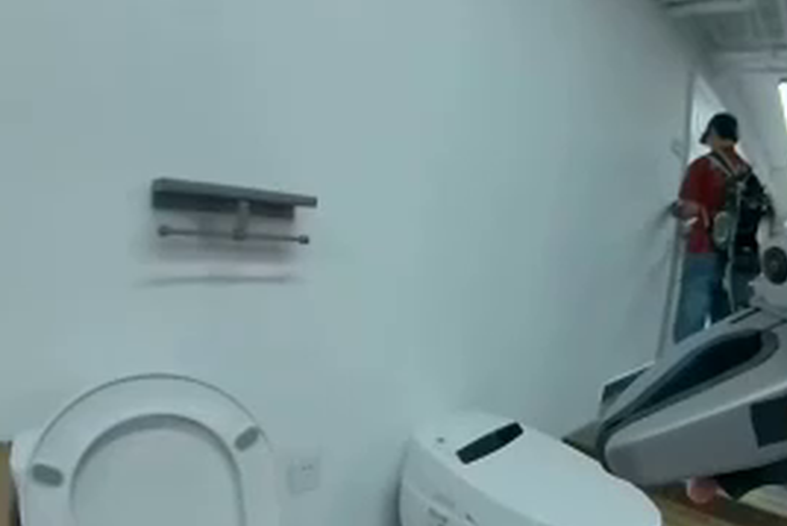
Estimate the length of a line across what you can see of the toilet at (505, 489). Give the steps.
Real size: about 63.8 cm
Edges: (405, 476), (655, 509)
Apparent size = sqrt((655 - 405)^2 + (509 - 476)^2) = 252 px
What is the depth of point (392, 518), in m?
1.284
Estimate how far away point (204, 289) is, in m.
0.793
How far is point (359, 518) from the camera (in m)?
1.193
